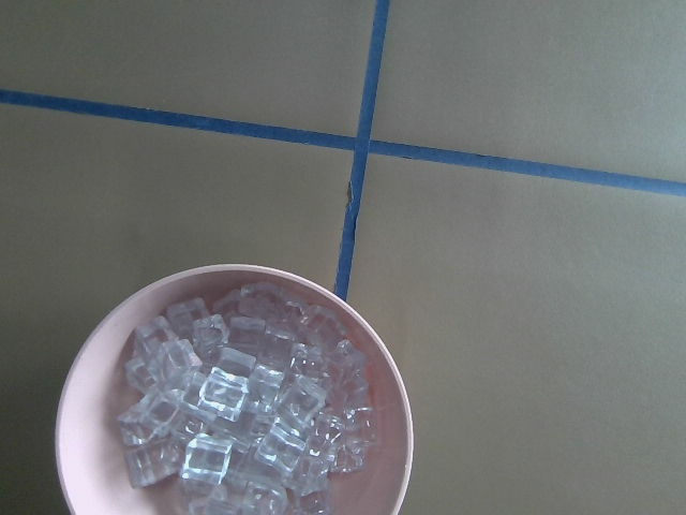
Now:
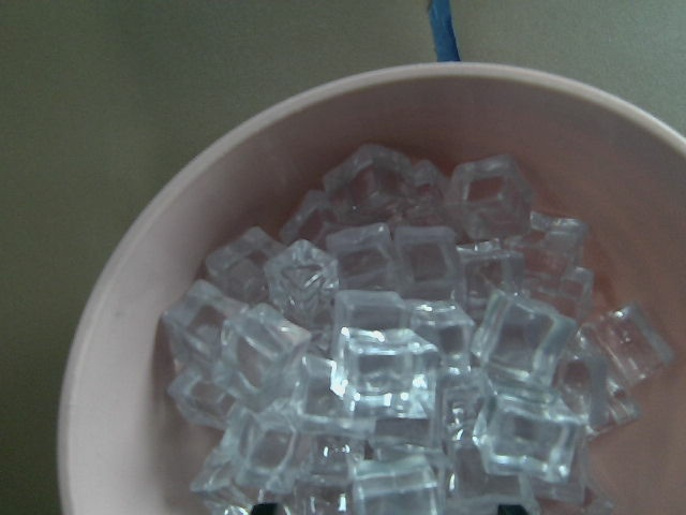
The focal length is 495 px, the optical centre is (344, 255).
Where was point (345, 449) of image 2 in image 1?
[200, 426]
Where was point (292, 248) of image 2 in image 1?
[212, 317]
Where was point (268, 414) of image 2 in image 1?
[168, 395]
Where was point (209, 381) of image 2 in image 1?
[146, 367]
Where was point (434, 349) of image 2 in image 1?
[258, 392]
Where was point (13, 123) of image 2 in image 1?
[99, 186]
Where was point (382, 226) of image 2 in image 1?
[262, 322]
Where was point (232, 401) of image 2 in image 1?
[153, 382]
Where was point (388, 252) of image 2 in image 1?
[260, 336]
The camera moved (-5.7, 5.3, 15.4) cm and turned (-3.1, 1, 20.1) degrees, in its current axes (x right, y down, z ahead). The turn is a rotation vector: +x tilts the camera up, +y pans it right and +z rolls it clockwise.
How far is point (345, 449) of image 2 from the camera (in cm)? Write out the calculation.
Same point in image 1: (200, 426)
Lens distortion: small
Without the rotation = (200, 426) rotated by (3.1, -1, -20.1) degrees = (256, 437)
Shift in x = 256 - 345 = -89 px
Pixels from centre = 256 - 344 = -88 px
Depth = (focal length * move right - pixels from centre * move ahead) / shift = (495 * (-5.7) - (-88) * 15.4) / (-89) = (-2821.5 - (-1355.2)) / (-89) = -1466.3 / (-89) = 16.5 cm
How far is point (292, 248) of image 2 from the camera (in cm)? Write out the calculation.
Same point in image 1: (212, 317)
Lens distortion: small
Without the rotation = (212, 317) rotated by (3.1, -1, -20.1) degrees = (229, 334)
Shift in y = 334 - 248 = 86 px
Pixels from centre = 334 - 255 = 79 px
Depth = (focal length * move down - pixels from centre * move ahead) / shift = (495 * 5.3 - 79 * 15.4) / 86 = (2623.5 - 1216.6) / 86 = 1406.9 / 86 = 16.4 cm
